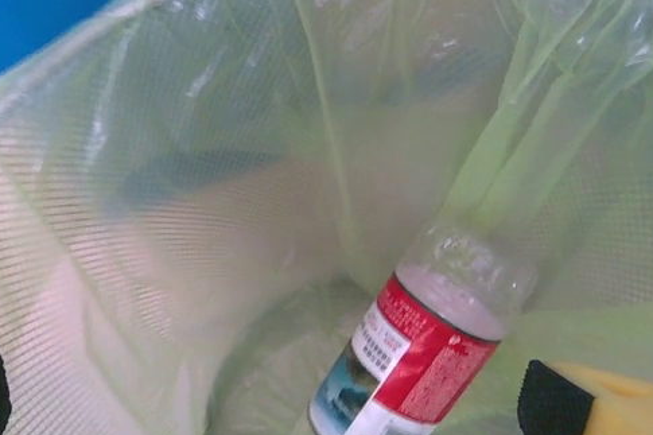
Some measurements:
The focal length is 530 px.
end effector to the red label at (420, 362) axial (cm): 11.3
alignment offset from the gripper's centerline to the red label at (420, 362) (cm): right by 7.3 / down by 10.6
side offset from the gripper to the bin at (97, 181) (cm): left by 6.5
